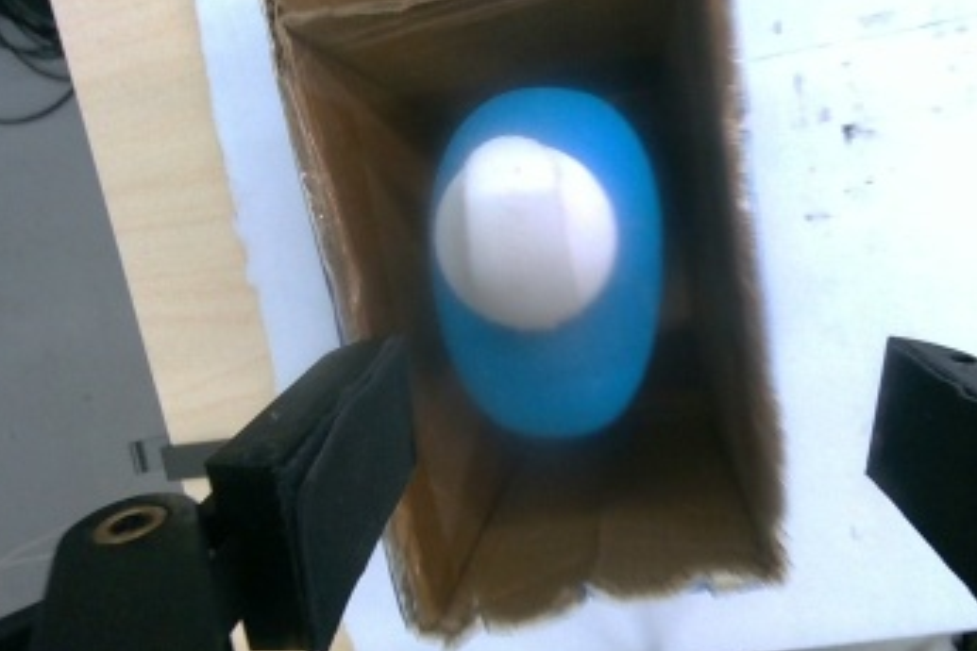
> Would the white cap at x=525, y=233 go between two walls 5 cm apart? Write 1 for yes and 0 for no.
1
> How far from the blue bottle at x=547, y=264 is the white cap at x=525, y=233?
About 0.7 cm, straight-line.
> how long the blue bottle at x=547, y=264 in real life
Looks like 7.9 cm.
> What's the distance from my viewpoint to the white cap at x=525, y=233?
It's about 10.2 cm away.
